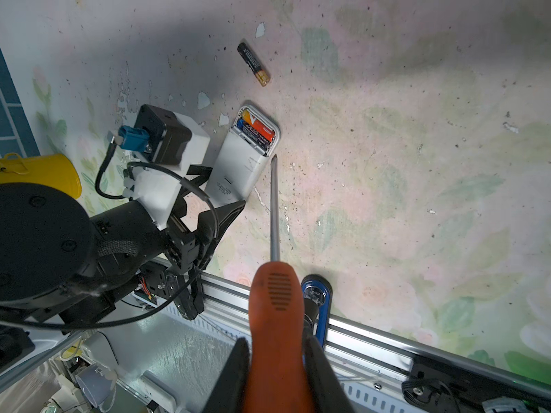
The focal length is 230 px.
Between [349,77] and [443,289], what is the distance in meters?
0.22

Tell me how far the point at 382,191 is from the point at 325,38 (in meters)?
0.14

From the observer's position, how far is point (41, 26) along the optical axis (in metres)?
0.38

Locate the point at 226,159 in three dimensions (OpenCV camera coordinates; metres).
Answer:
(-0.059, -0.052, 0.285)

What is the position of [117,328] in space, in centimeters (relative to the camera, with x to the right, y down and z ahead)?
(-44.3, 32.3, 63.7)

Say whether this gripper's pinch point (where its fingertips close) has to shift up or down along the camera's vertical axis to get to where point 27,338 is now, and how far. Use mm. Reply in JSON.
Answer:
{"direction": "down", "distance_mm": 18}

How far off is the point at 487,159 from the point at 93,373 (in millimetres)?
1041

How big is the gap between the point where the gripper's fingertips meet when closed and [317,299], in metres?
0.21

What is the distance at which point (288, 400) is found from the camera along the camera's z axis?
62 mm

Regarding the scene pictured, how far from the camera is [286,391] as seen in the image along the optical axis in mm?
64

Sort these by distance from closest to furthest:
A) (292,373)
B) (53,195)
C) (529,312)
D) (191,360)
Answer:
(292,373) < (53,195) < (529,312) < (191,360)

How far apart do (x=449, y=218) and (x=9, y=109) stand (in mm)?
824

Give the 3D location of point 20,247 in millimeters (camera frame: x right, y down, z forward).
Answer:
(-110, 16, 99)

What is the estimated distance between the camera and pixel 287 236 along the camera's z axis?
0.979 feet

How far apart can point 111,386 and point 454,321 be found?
0.97 m

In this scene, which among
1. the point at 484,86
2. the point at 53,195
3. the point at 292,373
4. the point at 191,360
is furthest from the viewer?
the point at 191,360

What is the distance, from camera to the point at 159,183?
0.601ft

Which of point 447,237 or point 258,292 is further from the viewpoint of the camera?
point 447,237

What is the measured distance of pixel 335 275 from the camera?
0.934 feet

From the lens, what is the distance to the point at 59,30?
1.198ft

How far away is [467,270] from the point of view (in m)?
0.22

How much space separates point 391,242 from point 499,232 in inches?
3.36

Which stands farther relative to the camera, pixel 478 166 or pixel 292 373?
pixel 478 166

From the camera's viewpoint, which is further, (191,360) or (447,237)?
(191,360)

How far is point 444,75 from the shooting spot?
189 millimetres

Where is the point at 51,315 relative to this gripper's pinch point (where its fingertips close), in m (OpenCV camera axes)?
(-0.133, 0.007, 0.045)

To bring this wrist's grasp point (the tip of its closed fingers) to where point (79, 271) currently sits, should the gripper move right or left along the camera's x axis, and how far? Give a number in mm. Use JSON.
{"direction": "left", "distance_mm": 90}
